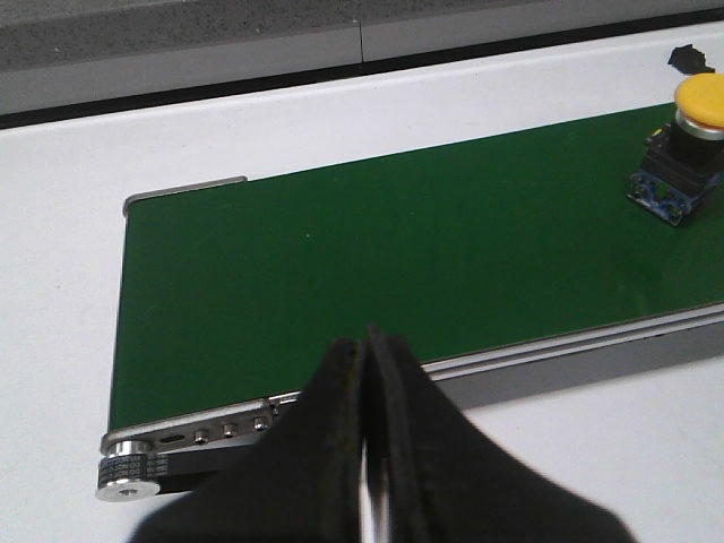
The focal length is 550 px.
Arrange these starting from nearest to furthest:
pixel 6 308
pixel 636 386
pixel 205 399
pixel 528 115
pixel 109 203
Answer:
pixel 205 399, pixel 636 386, pixel 6 308, pixel 109 203, pixel 528 115

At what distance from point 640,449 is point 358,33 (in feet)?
1.302

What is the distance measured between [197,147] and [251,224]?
180mm

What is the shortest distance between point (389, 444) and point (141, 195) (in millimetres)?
321

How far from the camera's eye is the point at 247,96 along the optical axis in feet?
1.721

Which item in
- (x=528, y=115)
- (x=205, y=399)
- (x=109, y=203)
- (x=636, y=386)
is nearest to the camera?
(x=205, y=399)

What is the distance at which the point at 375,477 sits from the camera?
0.092 m

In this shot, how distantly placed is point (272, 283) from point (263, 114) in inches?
9.65

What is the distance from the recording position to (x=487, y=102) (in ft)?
1.638

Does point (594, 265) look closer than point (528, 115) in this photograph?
Yes

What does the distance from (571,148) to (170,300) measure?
0.264 m

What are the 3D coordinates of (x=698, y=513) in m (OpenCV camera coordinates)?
(0.175, 0.139, 0.291)

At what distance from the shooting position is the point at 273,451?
6.7cm

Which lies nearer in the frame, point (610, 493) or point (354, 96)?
point (610, 493)

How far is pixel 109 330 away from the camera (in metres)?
0.376

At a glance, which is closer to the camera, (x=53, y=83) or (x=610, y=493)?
(x=610, y=493)

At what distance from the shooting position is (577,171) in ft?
1.142

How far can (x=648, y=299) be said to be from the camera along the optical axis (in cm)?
29.0

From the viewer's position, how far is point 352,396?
0.276 ft

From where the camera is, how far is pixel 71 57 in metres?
0.475

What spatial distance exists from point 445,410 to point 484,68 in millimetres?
503

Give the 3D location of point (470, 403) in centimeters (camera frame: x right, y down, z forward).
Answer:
(6.4, 9.5, 33.5)

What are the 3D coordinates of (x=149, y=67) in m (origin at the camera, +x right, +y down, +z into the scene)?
(-0.190, -0.160, 0.499)
